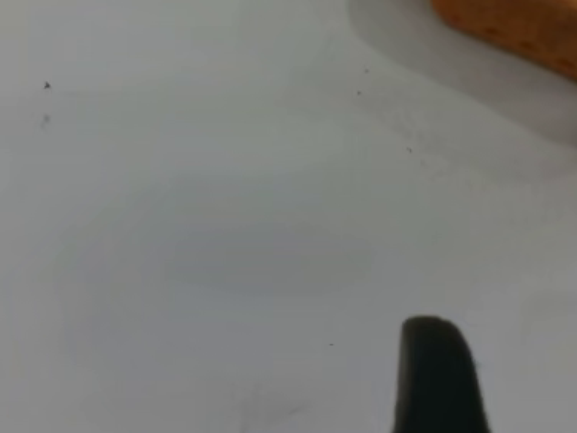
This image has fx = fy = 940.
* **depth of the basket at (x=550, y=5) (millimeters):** 425
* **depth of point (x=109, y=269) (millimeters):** 451
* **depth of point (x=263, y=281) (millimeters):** 450
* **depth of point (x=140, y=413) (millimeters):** 423
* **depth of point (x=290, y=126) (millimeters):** 485
